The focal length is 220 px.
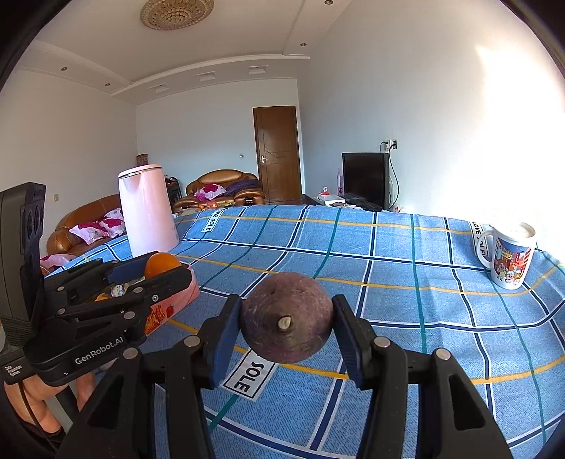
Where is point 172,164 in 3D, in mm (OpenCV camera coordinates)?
(-2305, -1605, 3807)

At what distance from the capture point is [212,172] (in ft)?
12.629

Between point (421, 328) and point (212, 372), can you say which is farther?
point (421, 328)

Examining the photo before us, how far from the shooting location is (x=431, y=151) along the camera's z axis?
3.485 ft

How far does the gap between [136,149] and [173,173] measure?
3.515 feet

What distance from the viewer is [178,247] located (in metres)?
0.498

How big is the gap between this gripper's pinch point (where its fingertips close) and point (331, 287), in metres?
0.180

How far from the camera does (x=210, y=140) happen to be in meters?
3.815

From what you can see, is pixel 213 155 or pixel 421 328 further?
pixel 213 155

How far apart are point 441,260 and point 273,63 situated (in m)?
4.145

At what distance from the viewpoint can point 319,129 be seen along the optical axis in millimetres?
3071

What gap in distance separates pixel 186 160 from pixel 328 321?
15.046 feet

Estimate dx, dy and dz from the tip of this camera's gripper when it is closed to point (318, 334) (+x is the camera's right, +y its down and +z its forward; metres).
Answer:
(0.015, 0.007, -0.033)

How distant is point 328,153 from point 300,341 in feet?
10.342

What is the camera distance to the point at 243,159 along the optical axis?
4.106 m

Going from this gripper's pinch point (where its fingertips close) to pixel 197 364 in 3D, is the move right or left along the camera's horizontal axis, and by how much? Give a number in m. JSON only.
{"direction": "left", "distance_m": 0.031}

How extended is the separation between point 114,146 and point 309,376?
444.9 centimetres

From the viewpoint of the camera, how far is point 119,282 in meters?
0.146

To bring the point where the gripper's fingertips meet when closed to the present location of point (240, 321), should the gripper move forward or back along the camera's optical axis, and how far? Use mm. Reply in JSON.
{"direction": "back", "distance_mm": 26}

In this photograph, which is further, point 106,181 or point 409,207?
point 106,181

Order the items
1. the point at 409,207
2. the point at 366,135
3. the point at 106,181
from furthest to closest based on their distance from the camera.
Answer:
the point at 106,181 > the point at 366,135 > the point at 409,207

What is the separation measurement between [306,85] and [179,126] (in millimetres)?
2607

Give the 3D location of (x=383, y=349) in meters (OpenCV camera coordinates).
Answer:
(0.036, 0.039, 0.067)

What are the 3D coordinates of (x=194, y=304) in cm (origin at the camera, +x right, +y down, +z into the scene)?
(-12.9, 8.7, 28.1)

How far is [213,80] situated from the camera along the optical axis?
10.620 feet

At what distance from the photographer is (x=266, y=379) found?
0.167 metres

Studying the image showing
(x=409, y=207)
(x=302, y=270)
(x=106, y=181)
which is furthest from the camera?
(x=106, y=181)
